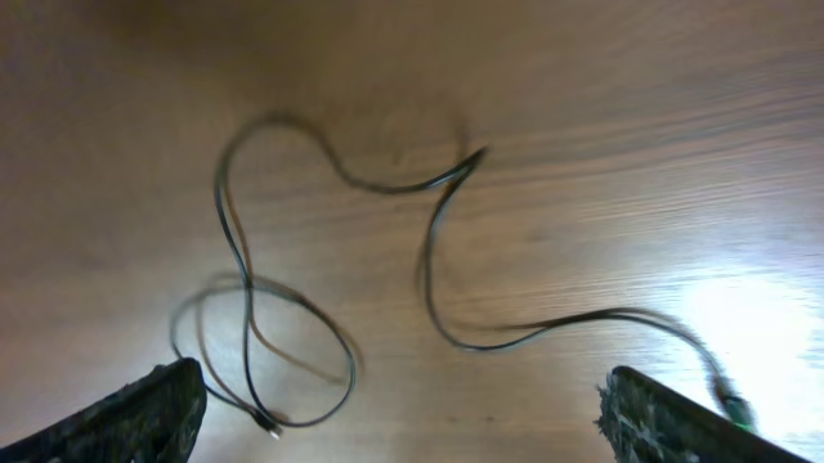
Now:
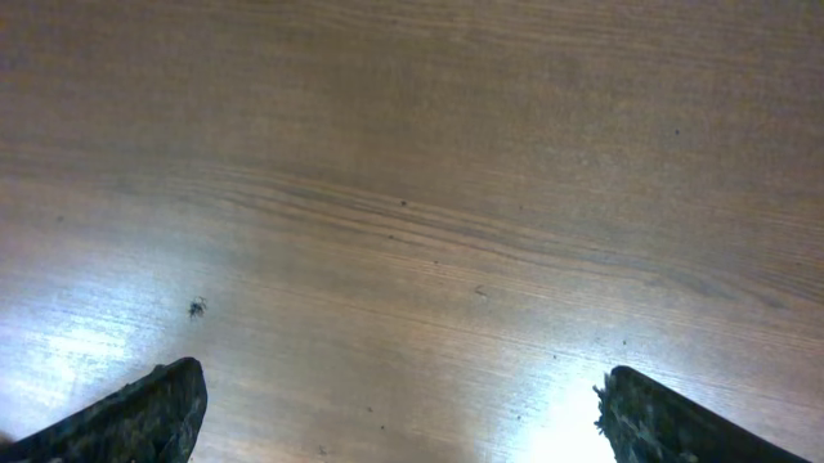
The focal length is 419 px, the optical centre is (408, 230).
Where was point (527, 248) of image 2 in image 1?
[582, 157]
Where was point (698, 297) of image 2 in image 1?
out of view
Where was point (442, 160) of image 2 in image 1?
[423, 83]
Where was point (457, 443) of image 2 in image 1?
[575, 428]
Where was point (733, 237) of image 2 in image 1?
out of view
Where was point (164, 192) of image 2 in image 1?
[132, 253]
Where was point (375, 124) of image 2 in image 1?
[320, 72]
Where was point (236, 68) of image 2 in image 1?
[136, 76]
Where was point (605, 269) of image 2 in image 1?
[709, 143]
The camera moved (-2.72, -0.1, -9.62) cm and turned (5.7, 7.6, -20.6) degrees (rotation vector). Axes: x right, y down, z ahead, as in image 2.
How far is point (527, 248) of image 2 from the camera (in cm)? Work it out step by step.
Match in image 1: (582, 157)
Lens distortion: small
Without the rotation = (582, 157) rotated by (-5.7, -7.6, 20.6) degrees = (527, 254)
Disparity in y = 254 - 248 = 6 px, too small to triangulate
Estimated depth ≈ 35.2 cm
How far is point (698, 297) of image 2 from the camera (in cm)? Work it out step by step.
Match in image 1: out of view, so can't triangulate
Estimated depth ≈ 33.6 cm
